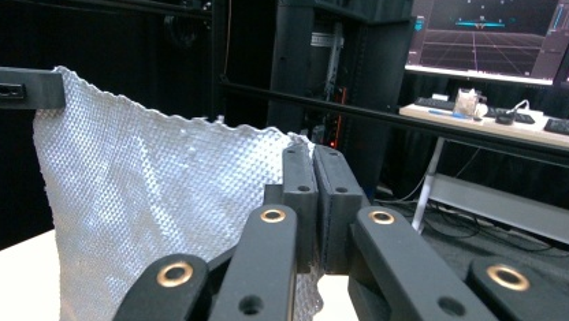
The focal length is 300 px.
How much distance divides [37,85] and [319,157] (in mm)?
190

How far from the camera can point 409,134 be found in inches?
73.30

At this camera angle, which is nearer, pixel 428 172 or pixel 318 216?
pixel 318 216

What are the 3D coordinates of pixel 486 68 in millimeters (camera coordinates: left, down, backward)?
(-879, -400, -1282)

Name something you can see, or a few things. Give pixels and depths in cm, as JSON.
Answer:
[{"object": "cloth", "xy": [153, 194], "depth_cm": 16.8}]

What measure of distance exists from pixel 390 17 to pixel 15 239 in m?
2.18

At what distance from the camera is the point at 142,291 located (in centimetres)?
5.0

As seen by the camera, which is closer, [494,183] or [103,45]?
[103,45]

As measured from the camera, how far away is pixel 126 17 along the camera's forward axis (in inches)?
44.33

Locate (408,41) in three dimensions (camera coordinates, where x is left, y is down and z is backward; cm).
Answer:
(-56.0, -53.9, -133.6)

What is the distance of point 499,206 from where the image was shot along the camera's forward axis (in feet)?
4.51

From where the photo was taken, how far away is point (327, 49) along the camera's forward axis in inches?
78.96

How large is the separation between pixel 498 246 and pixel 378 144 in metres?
0.87

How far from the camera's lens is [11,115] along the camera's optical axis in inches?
39.92

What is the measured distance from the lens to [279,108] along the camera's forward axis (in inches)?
60.35

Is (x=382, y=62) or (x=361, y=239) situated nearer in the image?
(x=361, y=239)

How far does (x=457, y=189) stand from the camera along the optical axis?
145.9 cm

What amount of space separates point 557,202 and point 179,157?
6.633ft
